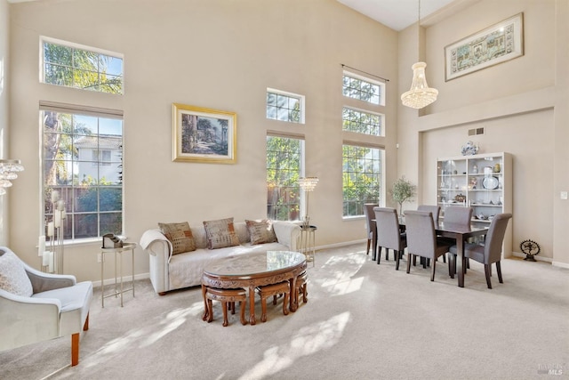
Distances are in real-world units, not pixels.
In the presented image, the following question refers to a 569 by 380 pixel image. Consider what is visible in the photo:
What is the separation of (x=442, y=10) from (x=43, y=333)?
859 cm

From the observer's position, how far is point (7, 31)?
326cm

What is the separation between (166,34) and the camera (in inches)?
168

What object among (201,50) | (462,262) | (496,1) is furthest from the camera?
(496,1)

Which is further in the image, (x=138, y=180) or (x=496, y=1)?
(x=496, y=1)

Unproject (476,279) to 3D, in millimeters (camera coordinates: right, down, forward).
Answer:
(2681, 1256, 3984)

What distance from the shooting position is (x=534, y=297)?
3.36 metres

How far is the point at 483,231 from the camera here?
3.97m

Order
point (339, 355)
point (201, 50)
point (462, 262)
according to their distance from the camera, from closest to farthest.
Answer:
1. point (339, 355)
2. point (462, 262)
3. point (201, 50)

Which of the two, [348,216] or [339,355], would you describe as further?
[348,216]

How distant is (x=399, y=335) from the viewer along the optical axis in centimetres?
250

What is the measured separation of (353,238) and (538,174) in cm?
361

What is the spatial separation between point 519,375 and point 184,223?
151 inches

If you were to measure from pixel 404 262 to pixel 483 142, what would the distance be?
10.6 ft

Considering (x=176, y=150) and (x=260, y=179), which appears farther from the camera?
(x=260, y=179)

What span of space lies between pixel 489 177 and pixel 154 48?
21.3 ft

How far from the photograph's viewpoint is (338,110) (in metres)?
6.21

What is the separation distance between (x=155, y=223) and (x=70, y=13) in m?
2.93

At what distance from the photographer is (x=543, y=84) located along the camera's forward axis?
5.20 meters

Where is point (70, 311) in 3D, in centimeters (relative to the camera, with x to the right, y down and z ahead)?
(-157, 89, 209)

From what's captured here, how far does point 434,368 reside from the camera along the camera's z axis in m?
2.06

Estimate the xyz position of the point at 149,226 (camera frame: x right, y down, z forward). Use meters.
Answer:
(-1.96, 0.53, 4.14)

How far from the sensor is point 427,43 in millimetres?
7082
